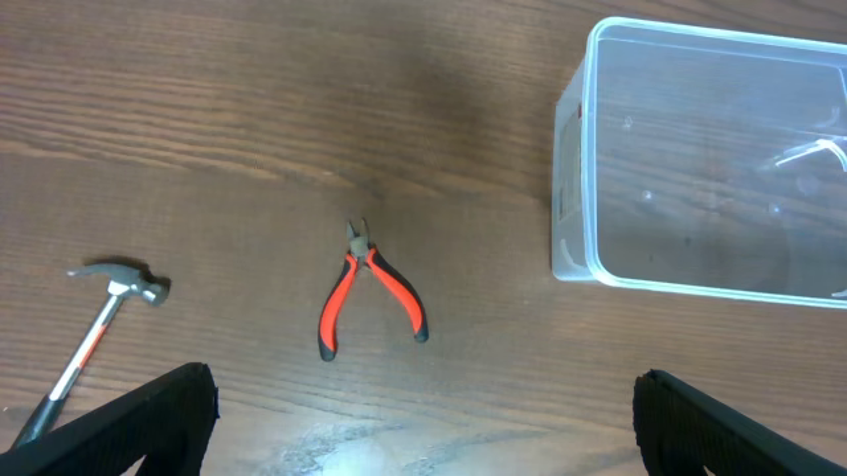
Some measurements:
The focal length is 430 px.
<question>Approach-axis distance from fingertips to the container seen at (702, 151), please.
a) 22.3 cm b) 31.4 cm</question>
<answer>b</answer>
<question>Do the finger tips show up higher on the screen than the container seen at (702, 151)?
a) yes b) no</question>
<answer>b</answer>
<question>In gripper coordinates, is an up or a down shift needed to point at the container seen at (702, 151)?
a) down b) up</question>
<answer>a</answer>
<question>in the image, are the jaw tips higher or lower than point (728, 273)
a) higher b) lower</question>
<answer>b</answer>
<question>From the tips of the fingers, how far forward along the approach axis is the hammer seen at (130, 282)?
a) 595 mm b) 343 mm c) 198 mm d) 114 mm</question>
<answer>c</answer>
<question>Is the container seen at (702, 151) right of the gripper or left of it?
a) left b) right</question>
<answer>b</answer>
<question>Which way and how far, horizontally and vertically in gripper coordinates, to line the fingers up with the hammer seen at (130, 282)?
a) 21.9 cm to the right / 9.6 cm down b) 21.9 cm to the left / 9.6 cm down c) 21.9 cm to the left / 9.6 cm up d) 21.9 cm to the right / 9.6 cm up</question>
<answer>b</answer>
